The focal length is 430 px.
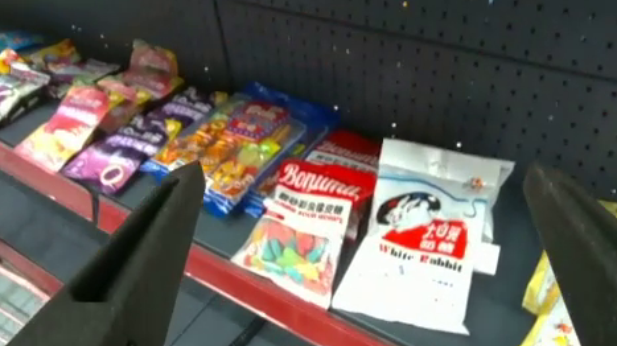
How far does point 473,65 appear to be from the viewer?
52.4 centimetres

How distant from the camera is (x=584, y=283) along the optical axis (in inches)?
3.68

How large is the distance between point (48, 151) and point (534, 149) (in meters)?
0.698

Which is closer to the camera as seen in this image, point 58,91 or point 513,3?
point 513,3

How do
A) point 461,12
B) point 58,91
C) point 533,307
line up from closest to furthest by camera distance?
point 533,307 < point 461,12 < point 58,91

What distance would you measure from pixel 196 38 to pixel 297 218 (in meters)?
0.415

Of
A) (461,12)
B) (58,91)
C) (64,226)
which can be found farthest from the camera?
(64,226)

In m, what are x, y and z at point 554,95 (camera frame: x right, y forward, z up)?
(0.285, 0.495, 0.089)

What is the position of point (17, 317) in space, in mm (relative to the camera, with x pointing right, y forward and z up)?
(-677, 1041, -340)

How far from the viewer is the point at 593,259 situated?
3.54 inches

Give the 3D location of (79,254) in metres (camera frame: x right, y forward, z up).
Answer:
(-0.538, 1.052, -0.194)

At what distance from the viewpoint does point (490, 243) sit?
1.669ft

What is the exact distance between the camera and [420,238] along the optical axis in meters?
0.465

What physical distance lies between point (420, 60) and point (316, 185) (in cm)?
21.0

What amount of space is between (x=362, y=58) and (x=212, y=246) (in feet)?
1.050

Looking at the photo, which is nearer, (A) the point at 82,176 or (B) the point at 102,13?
(A) the point at 82,176

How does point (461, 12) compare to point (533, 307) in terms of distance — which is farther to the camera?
point (461, 12)

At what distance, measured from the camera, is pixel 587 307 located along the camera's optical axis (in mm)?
93

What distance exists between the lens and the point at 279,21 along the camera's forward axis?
64.1 cm

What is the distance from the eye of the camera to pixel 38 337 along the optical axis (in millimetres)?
74

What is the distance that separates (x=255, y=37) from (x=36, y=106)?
425 millimetres

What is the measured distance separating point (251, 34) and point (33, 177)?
397 millimetres

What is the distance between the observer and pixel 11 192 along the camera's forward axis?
1.219m
